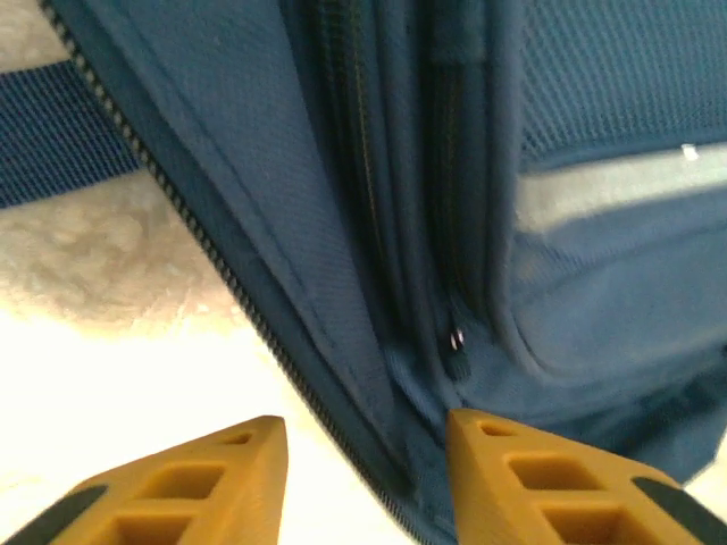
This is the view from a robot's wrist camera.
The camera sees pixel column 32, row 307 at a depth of 4 inches.
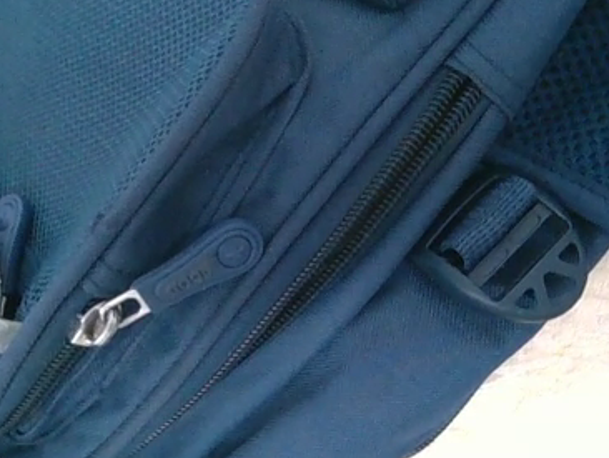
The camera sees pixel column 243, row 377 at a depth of 6 inches.
